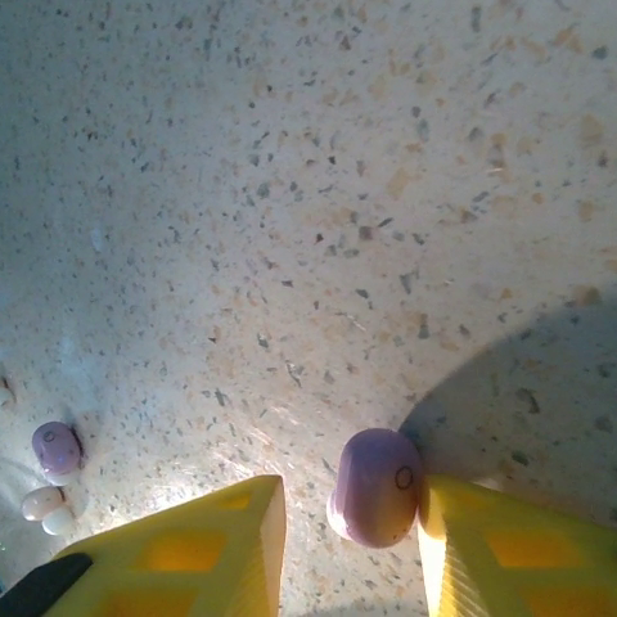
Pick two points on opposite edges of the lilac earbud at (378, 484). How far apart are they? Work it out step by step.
Physical size ≈ 2.1 cm
Opposite edges: (362, 544), (394, 431)
Size in pixels = √((394 − 362)² + (544 − 431)²) = 117 px
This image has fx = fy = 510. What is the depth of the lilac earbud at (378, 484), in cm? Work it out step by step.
Distance from the camera = focal length × physical size / size in pixels = 510 × 2.1 / 117 = 9.2 cm
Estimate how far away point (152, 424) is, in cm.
16.4
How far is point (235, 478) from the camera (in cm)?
14.0
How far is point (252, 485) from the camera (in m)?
0.085
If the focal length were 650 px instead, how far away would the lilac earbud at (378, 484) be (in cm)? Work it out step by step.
Distance from the camera = focal length × physical size / size in pixels = 650 × 2.1 / 117 = 11.7 cm
